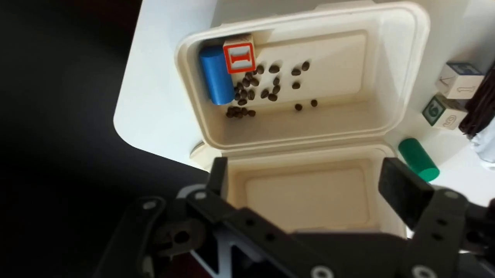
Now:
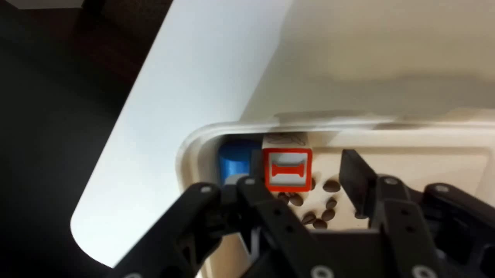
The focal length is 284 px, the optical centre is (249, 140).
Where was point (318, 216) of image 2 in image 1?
[270, 92]
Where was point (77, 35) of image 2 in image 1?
out of view
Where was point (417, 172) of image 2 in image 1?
[324, 52]
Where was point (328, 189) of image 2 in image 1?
[272, 71]
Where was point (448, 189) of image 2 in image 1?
on the gripper
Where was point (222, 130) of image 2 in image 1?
[197, 37]
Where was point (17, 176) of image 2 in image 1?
[48, 116]
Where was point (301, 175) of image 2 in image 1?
[249, 60]
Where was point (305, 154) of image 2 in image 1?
[248, 46]
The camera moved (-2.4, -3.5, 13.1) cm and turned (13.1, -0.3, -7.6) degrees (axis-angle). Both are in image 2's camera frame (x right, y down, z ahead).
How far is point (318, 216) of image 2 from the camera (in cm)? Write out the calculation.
Match in image 1: (270, 92)
Lens distortion: small
Corrected for the turn = (270, 92) rotated by (-13.1, 0.3, 7.6) degrees = (273, 160)
Parallax in y = 160 - 216 = -56 px
Pixels from centre = 160 - 140 = 20 px
Depth = (focal length * move down - pixels from centre * move ahead) / parallax = (284 * (-3.5) - 20 * 13.1) / (-56) = (-994 - 262) / (-56) = -1256 / (-56) = 22.4 cm
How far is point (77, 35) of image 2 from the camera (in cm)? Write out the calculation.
Match in image 1: out of view, so can't triangulate
Depth ≈ 71.4 cm
